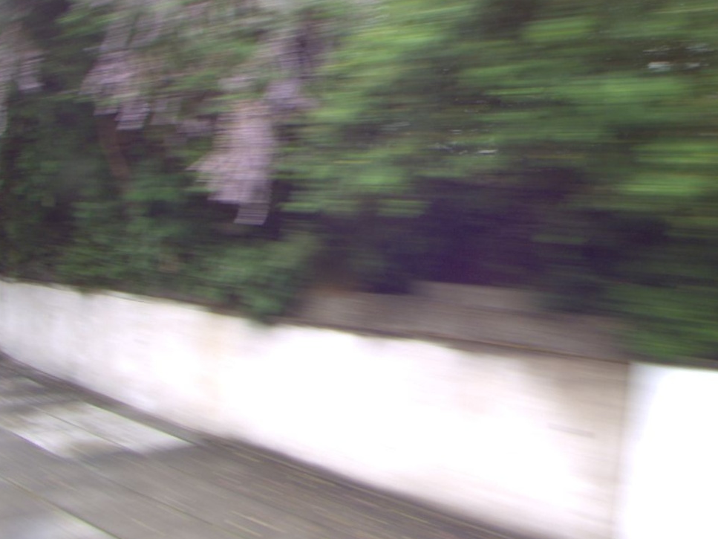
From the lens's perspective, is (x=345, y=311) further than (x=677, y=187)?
Yes

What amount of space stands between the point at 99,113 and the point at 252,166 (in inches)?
79.9

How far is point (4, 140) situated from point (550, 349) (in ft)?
19.0

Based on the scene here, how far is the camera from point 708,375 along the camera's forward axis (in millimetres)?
3910

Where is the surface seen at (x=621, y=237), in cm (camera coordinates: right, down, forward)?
(163, -19, 443)

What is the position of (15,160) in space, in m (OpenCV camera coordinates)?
(-3.61, -1.09, 8.26)

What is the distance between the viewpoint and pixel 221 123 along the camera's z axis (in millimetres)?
6284

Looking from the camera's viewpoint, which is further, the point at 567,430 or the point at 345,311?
the point at 345,311

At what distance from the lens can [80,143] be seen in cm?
715

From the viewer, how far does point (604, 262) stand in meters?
4.95

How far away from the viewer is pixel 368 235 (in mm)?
5782

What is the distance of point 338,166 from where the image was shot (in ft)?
16.5

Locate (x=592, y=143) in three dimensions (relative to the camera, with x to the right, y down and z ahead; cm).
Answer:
(124, -64, 382)

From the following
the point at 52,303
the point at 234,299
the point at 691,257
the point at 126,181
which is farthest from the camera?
the point at 52,303

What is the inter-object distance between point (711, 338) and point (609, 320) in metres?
0.63

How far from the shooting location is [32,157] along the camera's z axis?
24.8ft

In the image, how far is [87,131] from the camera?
278 inches

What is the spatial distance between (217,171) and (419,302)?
1.68 m

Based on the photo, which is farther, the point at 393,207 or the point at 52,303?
the point at 52,303

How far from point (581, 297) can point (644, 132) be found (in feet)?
5.54

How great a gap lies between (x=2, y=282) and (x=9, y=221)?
1089 mm

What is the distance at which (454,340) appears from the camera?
5.02 metres

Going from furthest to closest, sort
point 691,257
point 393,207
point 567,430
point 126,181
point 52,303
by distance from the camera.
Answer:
1. point 52,303
2. point 126,181
3. point 393,207
4. point 567,430
5. point 691,257
